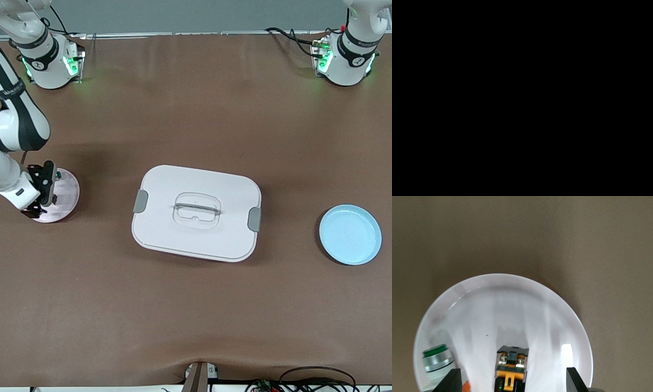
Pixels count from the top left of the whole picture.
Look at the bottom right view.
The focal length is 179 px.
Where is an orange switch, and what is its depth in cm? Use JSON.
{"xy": [511, 375], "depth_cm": 15.8}
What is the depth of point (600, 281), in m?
0.18
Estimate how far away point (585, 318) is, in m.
0.19
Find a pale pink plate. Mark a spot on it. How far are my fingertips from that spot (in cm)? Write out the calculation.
Where the fingertips would meet: at (513, 370), depth ≈ 16.4 cm
Pale pink plate: at (515, 301), depth ≈ 18.2 cm
Forward = object depth − fingertip depth = 18.2 − 16.4 = 1.8 cm
Right of the fingertips ≈ 0.0 cm
Down from the fingertips ≈ -6.5 cm
Total distance = √(forward² + right² + down²) = √(1.8² + 0.0² + (-6.5)²) = 6.7 cm
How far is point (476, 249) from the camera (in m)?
0.19
